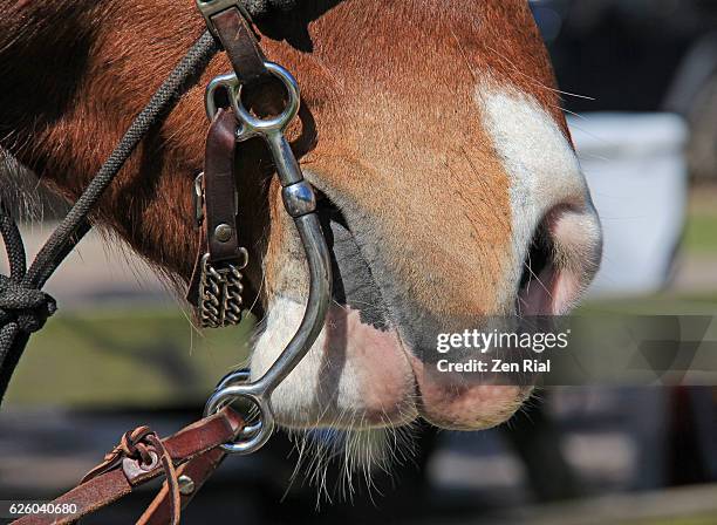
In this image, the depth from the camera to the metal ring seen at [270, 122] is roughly 34.8 inches.
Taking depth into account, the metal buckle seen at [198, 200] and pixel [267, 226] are 1.6 inches apart.
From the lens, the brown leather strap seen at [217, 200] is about 35.5 inches away.
